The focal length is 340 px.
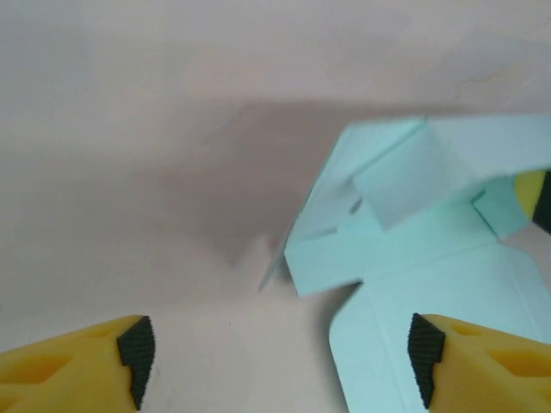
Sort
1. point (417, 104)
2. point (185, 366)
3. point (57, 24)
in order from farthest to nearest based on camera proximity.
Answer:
point (417, 104) → point (57, 24) → point (185, 366)

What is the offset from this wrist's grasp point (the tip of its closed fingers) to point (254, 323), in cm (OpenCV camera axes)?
(-1.5, 3.7, 11.5)

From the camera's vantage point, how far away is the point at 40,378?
0.066 metres

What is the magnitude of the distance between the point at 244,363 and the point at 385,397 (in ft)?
0.309

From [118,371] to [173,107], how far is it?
20.3cm

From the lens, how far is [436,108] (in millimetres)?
327

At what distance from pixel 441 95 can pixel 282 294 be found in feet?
0.855

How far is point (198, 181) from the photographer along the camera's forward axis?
0.755 feet

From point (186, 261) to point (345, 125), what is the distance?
6.76 inches

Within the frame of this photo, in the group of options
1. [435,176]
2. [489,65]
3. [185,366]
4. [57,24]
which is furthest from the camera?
[489,65]

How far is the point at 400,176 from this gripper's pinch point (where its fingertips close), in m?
0.104

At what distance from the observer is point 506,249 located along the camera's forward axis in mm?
289

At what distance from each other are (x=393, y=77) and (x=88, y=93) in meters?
0.264

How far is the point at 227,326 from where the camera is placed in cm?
20.3

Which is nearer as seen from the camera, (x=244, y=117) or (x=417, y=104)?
(x=244, y=117)

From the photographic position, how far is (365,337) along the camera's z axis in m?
0.223

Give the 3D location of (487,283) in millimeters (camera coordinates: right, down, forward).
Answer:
(170, 62, 270)

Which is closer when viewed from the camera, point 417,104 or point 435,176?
point 435,176

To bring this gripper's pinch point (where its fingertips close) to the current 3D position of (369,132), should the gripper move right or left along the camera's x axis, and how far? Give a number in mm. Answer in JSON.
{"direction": "right", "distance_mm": 41}

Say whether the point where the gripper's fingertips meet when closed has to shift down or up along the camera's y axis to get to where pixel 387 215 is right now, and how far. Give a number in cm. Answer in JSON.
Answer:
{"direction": "up", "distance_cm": 3.0}

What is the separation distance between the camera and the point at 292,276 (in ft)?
0.717

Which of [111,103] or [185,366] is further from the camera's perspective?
[111,103]

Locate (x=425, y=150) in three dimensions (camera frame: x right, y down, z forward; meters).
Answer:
(0.071, -0.026, 0.159)

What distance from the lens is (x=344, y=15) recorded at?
0.334 metres

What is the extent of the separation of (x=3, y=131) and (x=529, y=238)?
415 millimetres

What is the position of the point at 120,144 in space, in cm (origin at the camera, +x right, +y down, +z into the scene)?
(-10.3, -4.1, 22.3)

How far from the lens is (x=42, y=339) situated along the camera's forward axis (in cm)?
17.5
